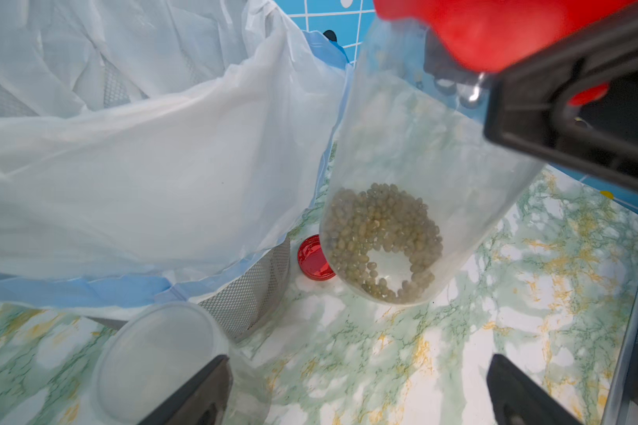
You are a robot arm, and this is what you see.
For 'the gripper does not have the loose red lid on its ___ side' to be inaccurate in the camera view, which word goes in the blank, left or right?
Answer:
Left.
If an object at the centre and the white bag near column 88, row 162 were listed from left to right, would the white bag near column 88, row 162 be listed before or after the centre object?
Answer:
Before.
